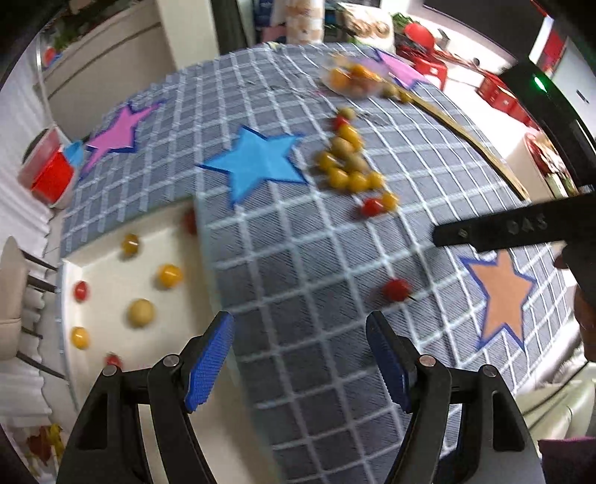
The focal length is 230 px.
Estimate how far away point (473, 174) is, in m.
0.25
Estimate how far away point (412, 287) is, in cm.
19.7
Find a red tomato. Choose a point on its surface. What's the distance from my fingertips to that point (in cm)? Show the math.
Where the fingertips would meet: pixel (299, 313), depth ≈ 13.1 cm
Red tomato: pixel (398, 289), depth ≈ 17.8 cm
Ahead = object depth - fingertip depth = 17.8 - 13.1 = 4.7 cm
Right of the fingertips ≈ 8.2 cm
Down from the fingertips ≈ -0.5 cm
Straight-line distance = sqrt(ahead^2 + right^2 + down^2) = sqrt(4.7^2 + 8.2^2 + (-0.5)^2) = 9.5 cm
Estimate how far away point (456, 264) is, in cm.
20.5
